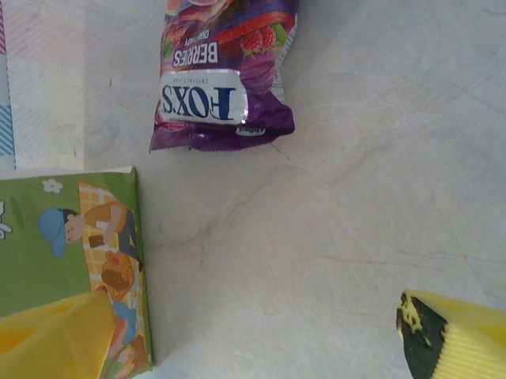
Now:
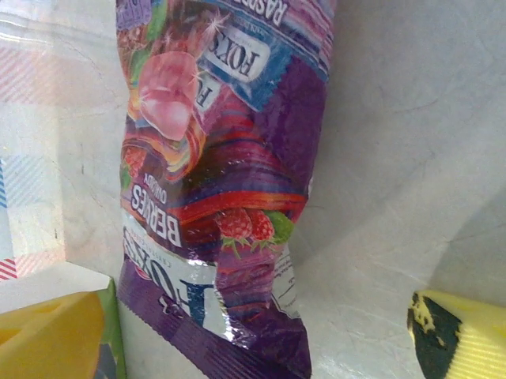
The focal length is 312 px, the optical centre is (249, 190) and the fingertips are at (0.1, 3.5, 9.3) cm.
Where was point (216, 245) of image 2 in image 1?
[239, 58]
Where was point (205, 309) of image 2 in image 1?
[229, 105]
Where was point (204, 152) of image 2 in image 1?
out of view
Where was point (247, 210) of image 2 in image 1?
[260, 29]
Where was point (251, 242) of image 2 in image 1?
[261, 49]
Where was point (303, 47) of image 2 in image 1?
out of view
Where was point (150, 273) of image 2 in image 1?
[186, 107]
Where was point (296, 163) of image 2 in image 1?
out of view
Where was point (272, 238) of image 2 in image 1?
[274, 42]
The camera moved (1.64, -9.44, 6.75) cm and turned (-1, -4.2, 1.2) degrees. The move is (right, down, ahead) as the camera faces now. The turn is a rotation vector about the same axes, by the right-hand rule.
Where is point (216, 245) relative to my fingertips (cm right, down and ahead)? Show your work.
In image 1: (239, 58)
Lens distortion: small
With the camera's turn undone = (239, 58) rotated by (1, 4.2, -1.2) degrees = (259, 52)
Shift in y = 52 − 245 = -193 px
Pixels from centre = 52 − 190 = -138 px
Depth = (focal length × move down − pixels from centre × move ahead) / shift = (312 × (-9.44) − (-138) × 6.75) / (-193) = (-2945.28 − (-931.5)) / (-193) = -2013.78 / (-193) = 10.4 cm
Right of the camera = (x − centre x) × depth / focal length = (216 − 249) × 10.4 / 312 = -1.1 cm
Down from the camera = (y − centre y) × depth / focal length = (245 − 190) × 10.4 / 312 = 1.8 cm
From the fingertips = (right, down, depth) − fingertips = (-1.1, 1.8, 10.4) − (0.1, 3.5, 9.3) = (-1.2, -1.7, 1.1) cm
Would the fingertips close on that exact spot? no
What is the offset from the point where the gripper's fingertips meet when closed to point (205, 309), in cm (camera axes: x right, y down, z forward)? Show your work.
In image 1: (229, 105)
Lens distortion: small
With the camera's turn undone = (229, 105) rotated by (1, 4.2, -1.2) degrees = (250, 100)
Shift in y = 100 − 309 = -209 px
Pixels from centre = 100 − 190 = -90 px
Depth = (focal length × move down − pixels from centre × move ahead) / shift = (312 × (-9.44) − (-90) × 6.75) / (-209) = (-2945.28 − (-607.5)) / (-209) = -2337.78 / (-209) = 11.2 cm
Right of the camera = (x − centre x) × depth / focal length = (205 − 249) × 11.2 / 312 = -1.6 cm
Down from the camera = (y − centre y) × depth / focal length = (309 − 190) × 11.2 / 312 = 4.3 cm
From the fingertips = (right, down, depth) − fingertips = (-1.6, 4.3, 11.2) − (0.1, 3.5, 9.3) = (-1.7, 0.8, 1.9) cm
Would the fingertips close on that exact spot? maybe
